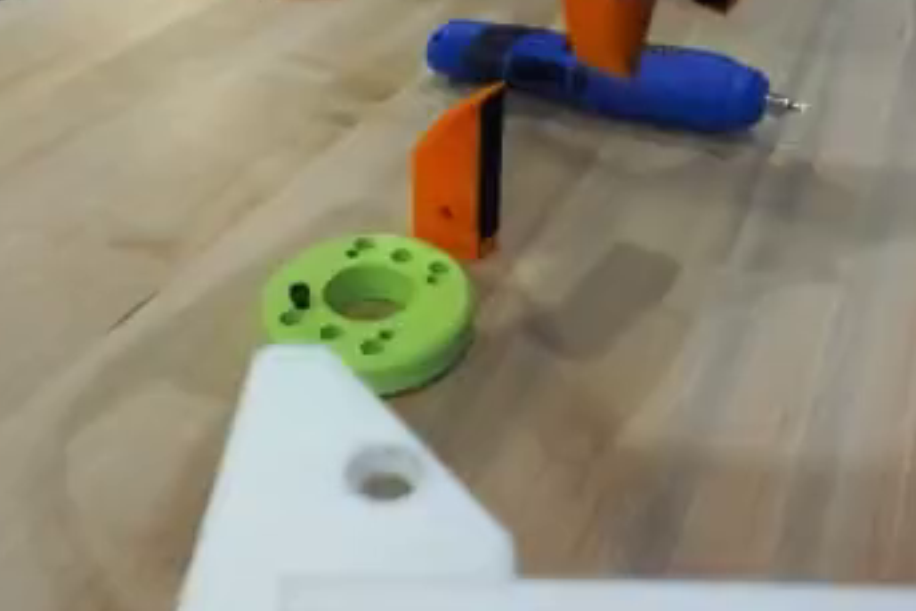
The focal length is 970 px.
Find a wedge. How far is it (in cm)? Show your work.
Pixel: (458, 169)
Endpoints: (412, 168), (500, 172)
Apparent span = sqrt((500 - 412)^2 + (172 - 168)^2) = 88 px
Actual span: about 4.1 cm
Distance from the camera = focal length * actual span / apparent span = 970 * 4.1 / 88 = 45.2 cm
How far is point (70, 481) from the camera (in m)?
0.352
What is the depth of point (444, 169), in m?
0.444
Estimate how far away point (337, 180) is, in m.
0.519
